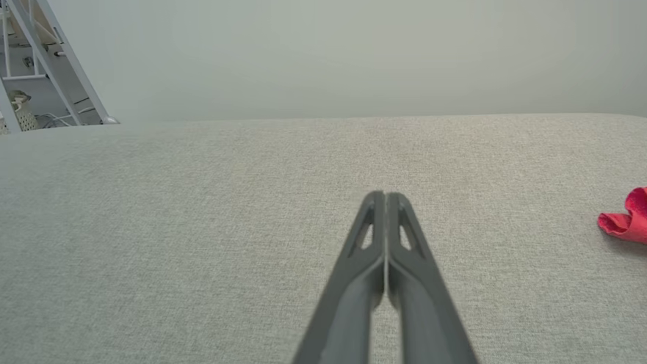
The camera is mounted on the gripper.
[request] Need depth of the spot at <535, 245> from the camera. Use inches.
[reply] 10.4 inches
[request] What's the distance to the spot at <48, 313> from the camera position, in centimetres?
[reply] 29.6 centimetres
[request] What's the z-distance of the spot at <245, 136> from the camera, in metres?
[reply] 0.480 metres
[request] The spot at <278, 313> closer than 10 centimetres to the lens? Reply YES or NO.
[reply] NO
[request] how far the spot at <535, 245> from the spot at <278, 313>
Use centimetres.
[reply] 20.0 centimetres
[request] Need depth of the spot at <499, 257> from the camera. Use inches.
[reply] 10.3 inches
